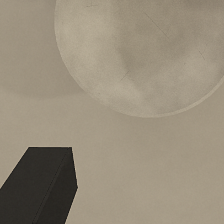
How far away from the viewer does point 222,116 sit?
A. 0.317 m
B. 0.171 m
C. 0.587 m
A. 0.317 m
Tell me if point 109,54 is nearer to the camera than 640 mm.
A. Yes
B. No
A. Yes
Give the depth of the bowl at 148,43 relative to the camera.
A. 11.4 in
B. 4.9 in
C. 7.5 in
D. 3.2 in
A. 11.4 in
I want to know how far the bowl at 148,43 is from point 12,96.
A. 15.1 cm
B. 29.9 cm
A. 15.1 cm
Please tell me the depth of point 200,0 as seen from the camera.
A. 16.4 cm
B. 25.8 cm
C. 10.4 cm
B. 25.8 cm
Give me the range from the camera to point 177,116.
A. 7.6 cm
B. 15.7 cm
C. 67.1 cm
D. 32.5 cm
D. 32.5 cm
